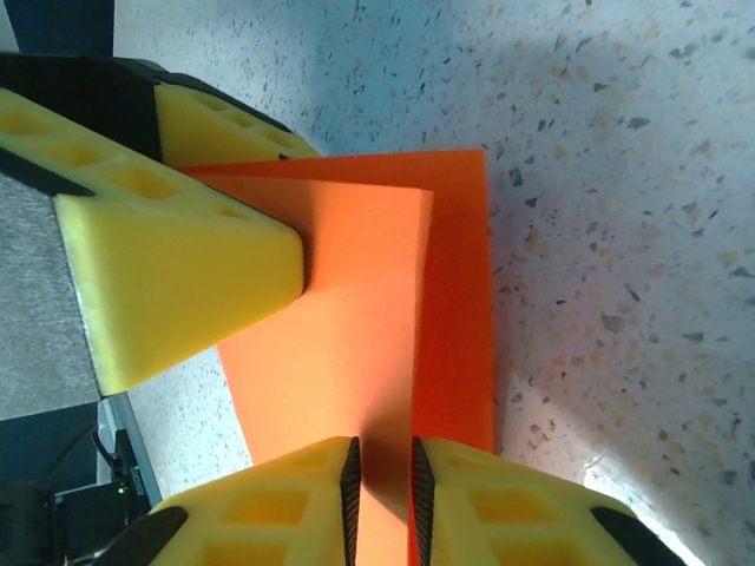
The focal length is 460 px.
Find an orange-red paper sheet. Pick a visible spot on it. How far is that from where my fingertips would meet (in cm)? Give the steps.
Where the fingertips would meet: pixel (386, 459), depth: about 9.3 cm
Orange-red paper sheet: pixel (326, 368), depth: about 10.0 cm
Forward = object depth - fingertip depth = 10.0 - 9.3 = 0.7 cm
Right of the fingertips: about -1.3 cm
Down from the fingertips: about -1.7 cm
Distance = sqrt(forward^2 + right^2 + down^2) = sqrt(0.7^2 + (-1.3)^2 + (-1.7)^2) = 2.3 cm
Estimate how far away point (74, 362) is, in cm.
7.3
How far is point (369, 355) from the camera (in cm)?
8.9
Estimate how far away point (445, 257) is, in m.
0.111
